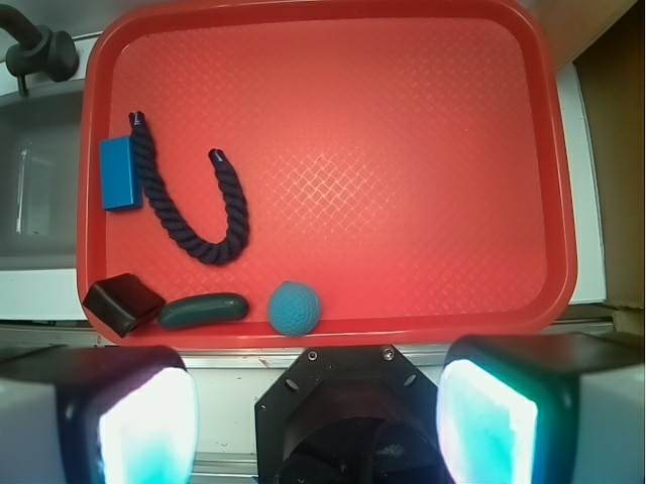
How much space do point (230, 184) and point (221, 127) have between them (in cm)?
5.6

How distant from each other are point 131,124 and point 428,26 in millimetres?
286

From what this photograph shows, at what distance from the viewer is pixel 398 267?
0.285 metres

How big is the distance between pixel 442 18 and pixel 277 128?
0.190m

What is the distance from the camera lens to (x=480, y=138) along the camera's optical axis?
29.1 cm

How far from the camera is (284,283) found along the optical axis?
0.271 meters

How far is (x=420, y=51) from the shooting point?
0.973 feet

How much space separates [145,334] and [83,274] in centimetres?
7.5

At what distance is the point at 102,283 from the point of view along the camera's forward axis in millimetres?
255

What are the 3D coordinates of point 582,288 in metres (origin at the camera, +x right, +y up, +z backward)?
(0.250, -0.038, -0.283)

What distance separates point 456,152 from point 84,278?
1.123ft

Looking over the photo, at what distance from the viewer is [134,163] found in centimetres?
28.5

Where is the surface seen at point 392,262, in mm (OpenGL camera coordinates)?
(73, -14, -285)

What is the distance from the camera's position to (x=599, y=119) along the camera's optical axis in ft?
0.920

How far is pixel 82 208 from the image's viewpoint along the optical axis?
27.9cm

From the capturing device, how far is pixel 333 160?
0.291 metres

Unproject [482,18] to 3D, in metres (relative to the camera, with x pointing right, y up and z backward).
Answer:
(0.168, 0.218, -0.297)

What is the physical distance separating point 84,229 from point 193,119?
0.443 feet
